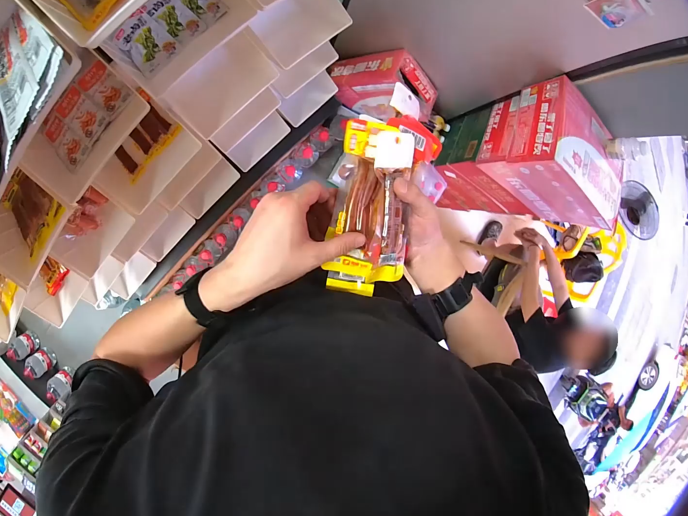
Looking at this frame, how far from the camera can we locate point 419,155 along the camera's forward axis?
0.334m

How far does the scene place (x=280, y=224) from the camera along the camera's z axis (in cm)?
27.5

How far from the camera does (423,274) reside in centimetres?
39.5

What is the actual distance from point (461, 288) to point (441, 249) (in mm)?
59

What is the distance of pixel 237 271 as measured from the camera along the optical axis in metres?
0.280

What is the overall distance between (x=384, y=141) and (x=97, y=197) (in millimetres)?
639

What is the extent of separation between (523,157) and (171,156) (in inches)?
33.57

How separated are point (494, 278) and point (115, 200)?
1679 millimetres

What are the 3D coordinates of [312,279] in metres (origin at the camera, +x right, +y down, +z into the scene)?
(-0.041, 0.028, 0.383)

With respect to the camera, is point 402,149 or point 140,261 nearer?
point 402,149

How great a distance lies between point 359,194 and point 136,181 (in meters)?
0.543

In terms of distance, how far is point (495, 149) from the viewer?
2.582 ft

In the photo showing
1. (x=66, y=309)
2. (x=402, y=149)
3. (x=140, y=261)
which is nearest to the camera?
(x=402, y=149)

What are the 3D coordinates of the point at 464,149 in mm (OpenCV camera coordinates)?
(444, -377, 959)

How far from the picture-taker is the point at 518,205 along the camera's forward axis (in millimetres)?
1052

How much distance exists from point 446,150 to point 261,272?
99.1 cm

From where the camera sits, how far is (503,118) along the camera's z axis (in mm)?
772

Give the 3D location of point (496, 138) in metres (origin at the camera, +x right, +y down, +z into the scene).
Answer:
(0.489, -0.357, 0.791)

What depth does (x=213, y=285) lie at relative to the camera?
0.914 ft

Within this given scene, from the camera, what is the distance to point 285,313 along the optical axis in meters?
0.327

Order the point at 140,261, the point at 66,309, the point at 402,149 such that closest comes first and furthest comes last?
the point at 402,149
the point at 66,309
the point at 140,261
